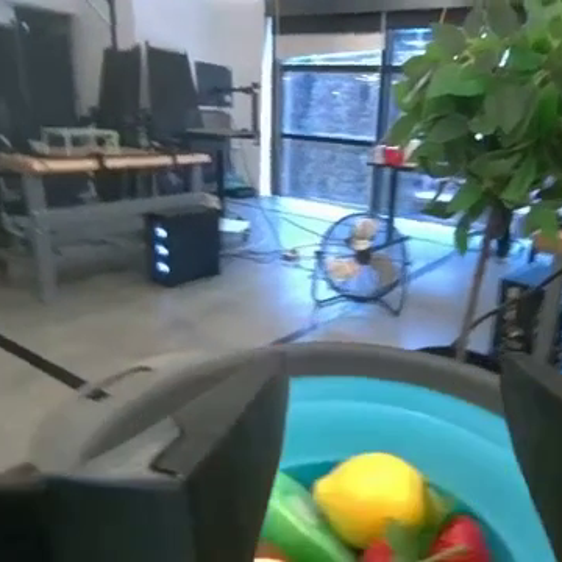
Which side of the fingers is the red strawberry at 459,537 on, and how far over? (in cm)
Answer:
3.1 cm right
